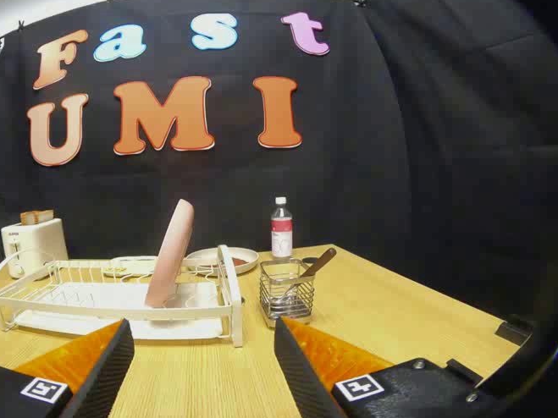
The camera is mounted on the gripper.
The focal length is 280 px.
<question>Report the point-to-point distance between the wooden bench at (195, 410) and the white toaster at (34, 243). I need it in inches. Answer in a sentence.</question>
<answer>It's about 23.2 inches.</answer>
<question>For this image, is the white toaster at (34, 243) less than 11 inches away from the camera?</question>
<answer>no</answer>
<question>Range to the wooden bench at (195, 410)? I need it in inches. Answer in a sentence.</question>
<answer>I'd estimate 7.9 inches.</answer>
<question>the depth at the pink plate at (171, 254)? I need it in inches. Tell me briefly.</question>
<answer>About 14.2 inches from the camera.</answer>
